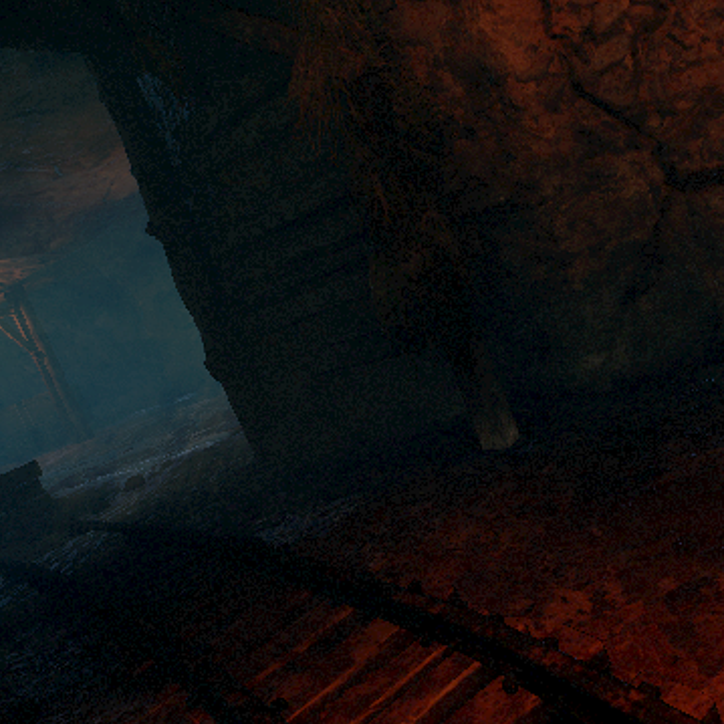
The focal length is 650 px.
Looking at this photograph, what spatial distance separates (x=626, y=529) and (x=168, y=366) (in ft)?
68.1

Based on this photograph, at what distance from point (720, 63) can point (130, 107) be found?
487 centimetres

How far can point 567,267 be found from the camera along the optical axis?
4.62m

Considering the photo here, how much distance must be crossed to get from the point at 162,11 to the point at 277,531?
156 inches

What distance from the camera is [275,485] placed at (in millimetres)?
5967

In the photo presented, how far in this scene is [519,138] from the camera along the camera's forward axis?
4.31 metres

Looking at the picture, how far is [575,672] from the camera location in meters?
1.83

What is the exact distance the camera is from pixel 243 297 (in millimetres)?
6455

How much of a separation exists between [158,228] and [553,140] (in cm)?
373

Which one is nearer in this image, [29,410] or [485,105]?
[485,105]

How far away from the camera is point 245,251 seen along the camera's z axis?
20.8 ft

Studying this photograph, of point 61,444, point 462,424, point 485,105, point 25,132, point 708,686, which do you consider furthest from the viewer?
point 61,444

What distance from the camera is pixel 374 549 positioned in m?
3.52

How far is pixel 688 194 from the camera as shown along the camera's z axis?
13.2 ft

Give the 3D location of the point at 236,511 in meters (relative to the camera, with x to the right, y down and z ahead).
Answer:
(-1.05, 1.29, 5.68)

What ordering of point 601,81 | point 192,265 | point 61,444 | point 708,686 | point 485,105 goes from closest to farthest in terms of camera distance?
point 708,686 → point 601,81 → point 485,105 → point 192,265 → point 61,444

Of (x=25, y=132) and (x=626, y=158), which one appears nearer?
(x=626, y=158)

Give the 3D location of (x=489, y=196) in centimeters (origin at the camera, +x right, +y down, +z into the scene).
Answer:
(89, -114, 438)

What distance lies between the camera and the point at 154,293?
72.4 feet

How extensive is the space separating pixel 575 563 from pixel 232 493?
4008 millimetres

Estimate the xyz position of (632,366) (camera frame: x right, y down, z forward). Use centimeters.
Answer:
(206, 3, 471)

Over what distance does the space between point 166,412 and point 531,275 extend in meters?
14.7

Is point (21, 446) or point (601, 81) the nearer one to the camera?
point (601, 81)
